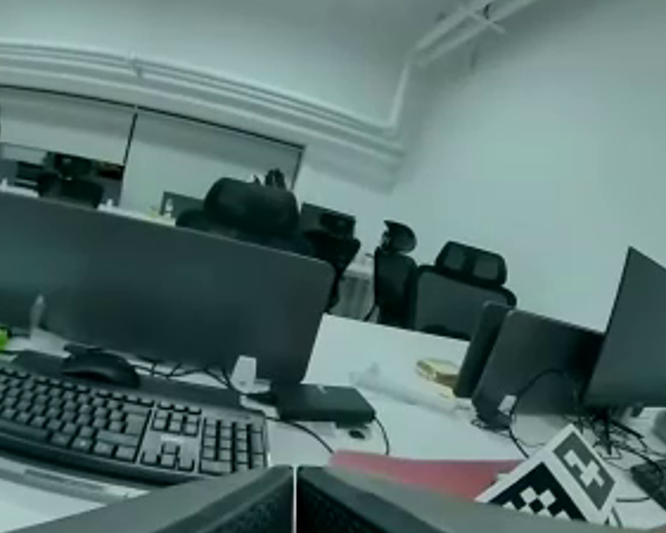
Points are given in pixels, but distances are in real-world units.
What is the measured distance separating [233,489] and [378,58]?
3726 millimetres

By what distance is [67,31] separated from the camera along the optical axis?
8.038ft

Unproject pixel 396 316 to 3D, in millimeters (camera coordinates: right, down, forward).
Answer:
(380, 291, 2096)

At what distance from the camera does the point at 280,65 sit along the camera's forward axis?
2990mm

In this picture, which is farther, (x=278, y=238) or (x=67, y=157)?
(x=67, y=157)

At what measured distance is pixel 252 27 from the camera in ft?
9.389

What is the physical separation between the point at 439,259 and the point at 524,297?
650mm

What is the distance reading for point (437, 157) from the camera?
315.5cm

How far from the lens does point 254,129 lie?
3.465 metres

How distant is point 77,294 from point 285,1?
3418 millimetres

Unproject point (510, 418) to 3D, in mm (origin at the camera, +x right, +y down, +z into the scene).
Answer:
(417, 343, 753)

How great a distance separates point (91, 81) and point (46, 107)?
0.679m

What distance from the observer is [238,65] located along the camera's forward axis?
2.904 metres

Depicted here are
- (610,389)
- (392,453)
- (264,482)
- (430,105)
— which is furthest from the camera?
(430,105)

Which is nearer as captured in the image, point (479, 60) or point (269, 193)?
point (269, 193)

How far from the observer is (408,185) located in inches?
138.70

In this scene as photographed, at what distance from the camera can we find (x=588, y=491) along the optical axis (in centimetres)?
18.8

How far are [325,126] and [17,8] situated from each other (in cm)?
328.5

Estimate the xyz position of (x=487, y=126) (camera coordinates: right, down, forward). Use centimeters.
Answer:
(117.7, -106.4, 258.4)

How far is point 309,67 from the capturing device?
305.0 cm

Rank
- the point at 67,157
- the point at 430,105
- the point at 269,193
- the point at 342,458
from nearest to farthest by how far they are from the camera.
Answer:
the point at 342,458, the point at 269,193, the point at 67,157, the point at 430,105

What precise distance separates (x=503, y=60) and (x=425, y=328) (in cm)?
221.2

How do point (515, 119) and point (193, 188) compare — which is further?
point (193, 188)
